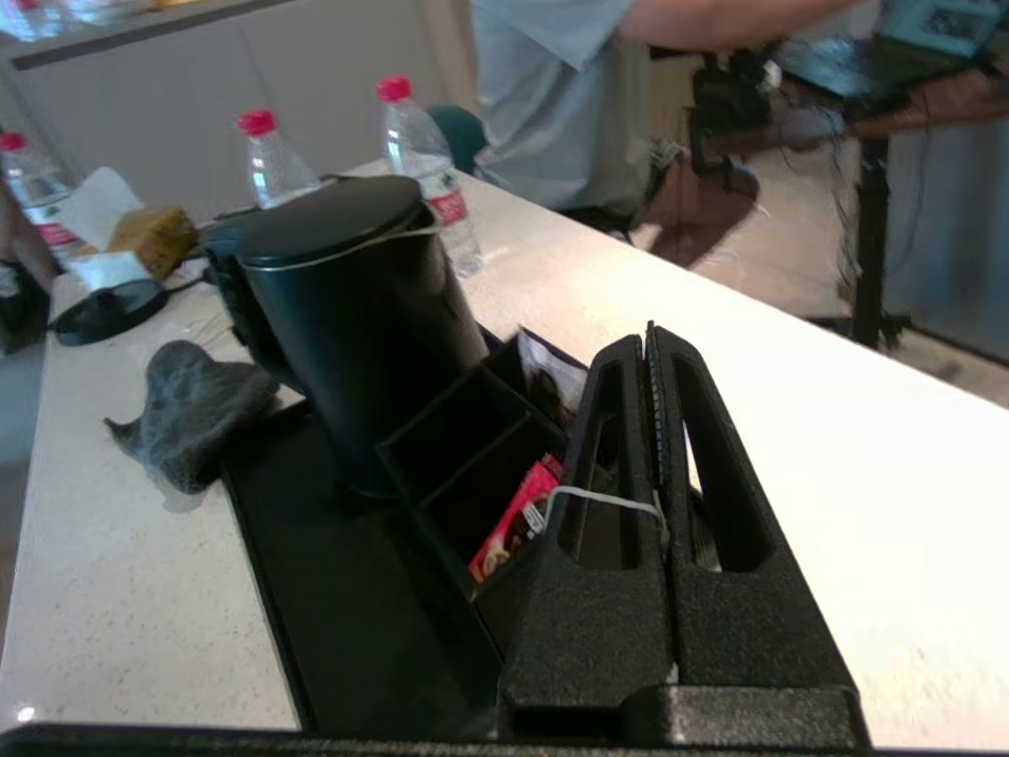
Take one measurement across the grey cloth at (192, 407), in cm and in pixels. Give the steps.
Physical size ≈ 11.6 cm
Endpoints: (147, 468), (226, 363)
Size in pixels = √((226 − 147)² + (468 − 363)²) = 131 px
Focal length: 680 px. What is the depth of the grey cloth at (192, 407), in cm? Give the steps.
Distance = focal length × physical size ÷ size in pixels = 680 × 11.6 ÷ 131 = 60.2 cm
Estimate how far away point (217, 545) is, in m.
0.480
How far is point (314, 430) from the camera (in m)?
0.564
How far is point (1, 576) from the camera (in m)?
1.893
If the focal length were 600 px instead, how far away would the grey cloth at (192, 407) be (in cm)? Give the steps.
Distance = focal length × physical size ÷ size in pixels = 600 × 11.6 ÷ 131 = 53.1 cm
